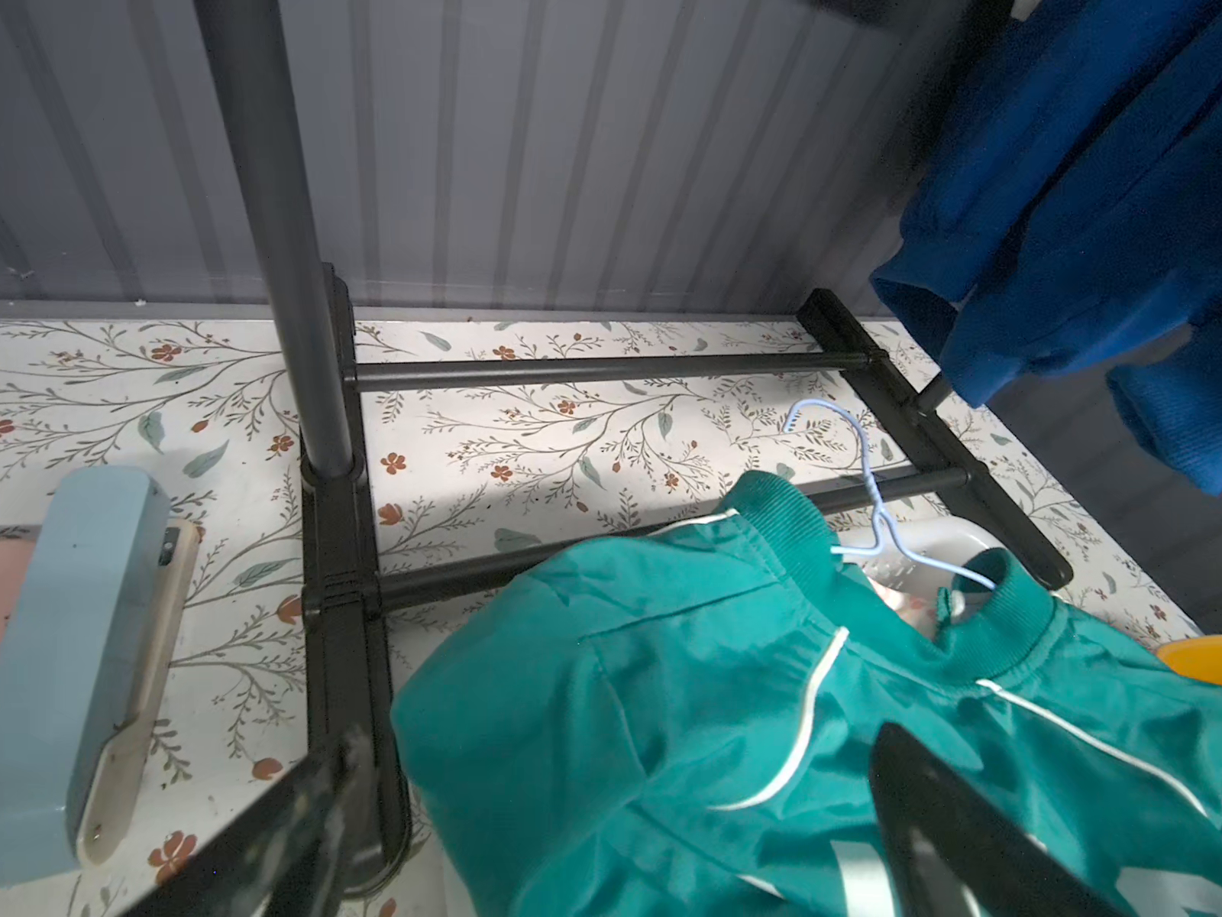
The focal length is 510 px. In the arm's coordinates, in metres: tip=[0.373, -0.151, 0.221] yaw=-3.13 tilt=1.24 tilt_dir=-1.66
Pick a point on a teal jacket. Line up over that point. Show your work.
Teal jacket: pixel (683, 657)
Where the gripper would land: (487, 887)
Error right in the image ≈ 0.042 m
Error up in the image ≈ 0.046 m
Image right, in the arm's axes = (cos(yaw), sin(yaw)) = (cos(-3.13), sin(-3.13)) = (-1.000, -0.012)
Image up, in the arm's axes = (-sin(yaw), cos(yaw)) = (0.012, -1.000)
Move = error right × image right + error up × image up = 0.042 × (-1.000, -0.012) + 0.046 × (0.012, -1.000) = (-0.041, -0.047) m
Goal = tip + move = (0.373, -0.151) + (-0.041, -0.047) = (0.332, -0.198) m
Length of the move = √((-0.041)² + (-0.047)²) = 0.062 m
Already lined up (within 0.02 m)? 0.062 ≥ 0.02, so no
